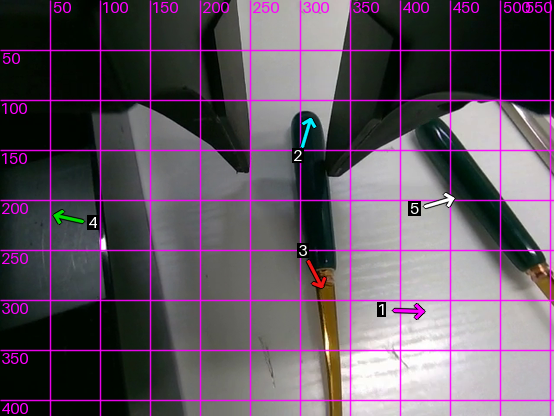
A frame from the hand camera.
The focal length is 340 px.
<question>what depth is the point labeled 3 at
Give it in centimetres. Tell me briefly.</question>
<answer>That's 13.0cm.</answer>
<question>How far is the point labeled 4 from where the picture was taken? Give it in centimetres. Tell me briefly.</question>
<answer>14.7cm or so.</answer>
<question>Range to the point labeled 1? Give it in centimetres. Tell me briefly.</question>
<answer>That's 12.9cm.</answer>
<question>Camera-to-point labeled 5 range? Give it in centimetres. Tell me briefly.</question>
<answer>The depth is 15.5cm.</answer>
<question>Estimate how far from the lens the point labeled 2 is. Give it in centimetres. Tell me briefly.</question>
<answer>Approximately 16.8cm.</answer>
